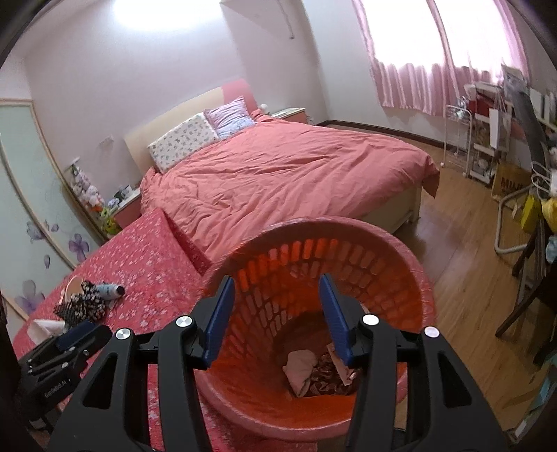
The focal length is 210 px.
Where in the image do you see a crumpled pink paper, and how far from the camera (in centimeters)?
[299,369], 32.7 centimeters

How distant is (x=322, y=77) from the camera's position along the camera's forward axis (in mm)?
2381

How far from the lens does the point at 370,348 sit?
0.204 ft

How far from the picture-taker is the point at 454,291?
712 mm

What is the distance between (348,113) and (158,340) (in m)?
3.007

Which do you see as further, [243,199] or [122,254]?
[243,199]

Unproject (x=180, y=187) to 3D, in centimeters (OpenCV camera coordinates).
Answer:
(-65.0, -25.9, 130.5)

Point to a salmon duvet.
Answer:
(279,174)

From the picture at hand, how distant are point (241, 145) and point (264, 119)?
0.600 m

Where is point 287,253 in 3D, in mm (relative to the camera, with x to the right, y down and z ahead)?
(13, 39, 321)

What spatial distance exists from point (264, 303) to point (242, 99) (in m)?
2.287

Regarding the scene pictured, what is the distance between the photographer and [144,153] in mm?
1773

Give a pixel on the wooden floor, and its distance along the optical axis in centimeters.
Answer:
[453,261], 82.3 centimeters

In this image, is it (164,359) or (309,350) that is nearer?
(164,359)

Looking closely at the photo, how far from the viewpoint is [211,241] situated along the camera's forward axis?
2.331 feet

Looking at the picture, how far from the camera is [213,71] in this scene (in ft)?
5.926

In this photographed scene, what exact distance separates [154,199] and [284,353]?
135.7 centimetres

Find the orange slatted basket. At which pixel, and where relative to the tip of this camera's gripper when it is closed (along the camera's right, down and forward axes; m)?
[313, 223], offset (0.046, -0.042, 0.157)

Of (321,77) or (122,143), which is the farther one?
(321,77)

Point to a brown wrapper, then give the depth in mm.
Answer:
(327, 377), 310 mm

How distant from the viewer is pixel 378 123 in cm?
216.7

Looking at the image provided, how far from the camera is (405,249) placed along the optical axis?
0.207m
